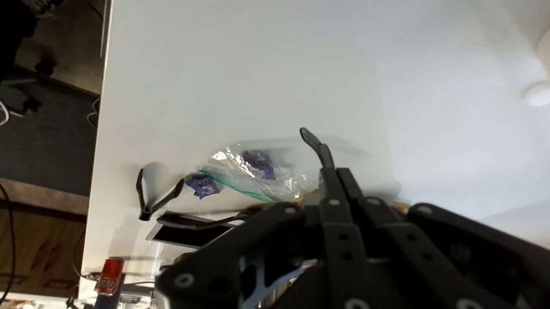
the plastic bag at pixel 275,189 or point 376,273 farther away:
plastic bag at pixel 275,189
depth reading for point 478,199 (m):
0.608
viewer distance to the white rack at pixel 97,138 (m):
white rack not visible
